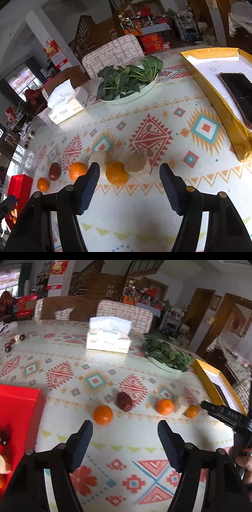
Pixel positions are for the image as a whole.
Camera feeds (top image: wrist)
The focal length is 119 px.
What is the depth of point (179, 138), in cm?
16.2
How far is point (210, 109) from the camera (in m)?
0.163
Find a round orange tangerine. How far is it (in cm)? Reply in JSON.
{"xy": [117, 176], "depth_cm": 13.6}
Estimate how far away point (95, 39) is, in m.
2.648
